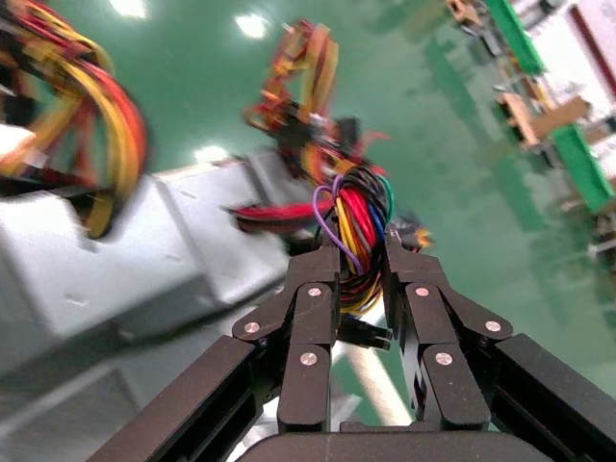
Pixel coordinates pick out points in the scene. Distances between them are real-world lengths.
- I'm wondering how far the point at (68,322) is from the point at (461,423). Tell me briefly.
- Close to 176 mm.
- I'm wondering how far the point at (15,89) is from the point at (212,224). Tell me briefly.
- Close to 120 mm.
- I'm wondering how far the point at (435,310) is from the point at (527,61). Tell me briefly.
- Close to 5205 mm.
- Compute the depth of the point at (212,224) in camera coordinates. Tell me briefly.
- I'd say 264 mm.
